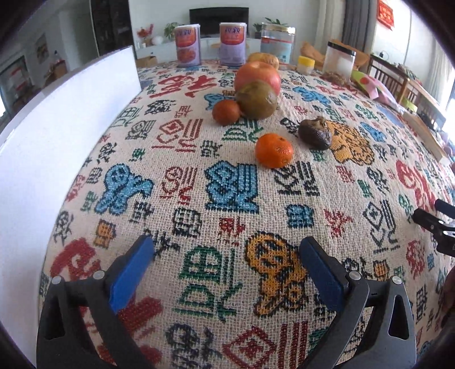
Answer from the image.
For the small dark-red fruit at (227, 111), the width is 32 mm.
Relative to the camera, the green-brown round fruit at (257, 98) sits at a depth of 172 mm.
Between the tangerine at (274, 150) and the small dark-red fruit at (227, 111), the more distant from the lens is the small dark-red fruit.
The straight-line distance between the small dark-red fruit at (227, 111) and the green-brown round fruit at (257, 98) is 36 mm.
